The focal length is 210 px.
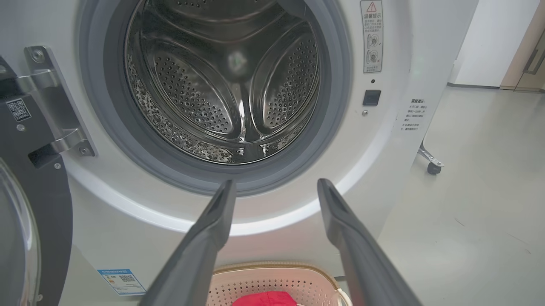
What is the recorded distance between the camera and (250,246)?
424mm

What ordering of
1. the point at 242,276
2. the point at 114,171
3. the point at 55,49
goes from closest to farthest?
the point at 55,49 → the point at 114,171 → the point at 242,276

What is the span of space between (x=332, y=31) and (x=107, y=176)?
14.63 inches

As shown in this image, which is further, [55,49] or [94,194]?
[94,194]

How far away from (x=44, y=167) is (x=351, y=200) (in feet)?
1.417

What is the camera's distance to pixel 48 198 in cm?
23.1

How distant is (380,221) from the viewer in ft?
1.350

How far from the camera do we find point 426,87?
27.2 cm

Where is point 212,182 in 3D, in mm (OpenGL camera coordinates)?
(-100, -29, -349)

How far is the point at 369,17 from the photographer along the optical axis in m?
0.235

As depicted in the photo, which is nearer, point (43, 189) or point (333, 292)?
point (43, 189)

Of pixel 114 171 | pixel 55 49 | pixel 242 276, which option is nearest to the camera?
pixel 55 49

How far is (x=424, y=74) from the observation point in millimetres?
262

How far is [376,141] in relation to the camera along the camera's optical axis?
0.312m

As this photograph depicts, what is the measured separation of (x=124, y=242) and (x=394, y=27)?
0.538m

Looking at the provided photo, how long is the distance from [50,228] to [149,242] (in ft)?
0.549

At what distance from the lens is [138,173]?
0.323 m

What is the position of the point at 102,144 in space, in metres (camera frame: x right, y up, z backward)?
(-0.243, 0.029, -0.290)

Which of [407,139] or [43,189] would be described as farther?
[407,139]

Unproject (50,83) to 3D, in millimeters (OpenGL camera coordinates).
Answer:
(-265, 98, -233)

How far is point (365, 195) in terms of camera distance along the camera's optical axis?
0.372m

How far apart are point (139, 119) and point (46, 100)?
10.6cm

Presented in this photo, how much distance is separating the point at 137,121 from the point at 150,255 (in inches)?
10.22
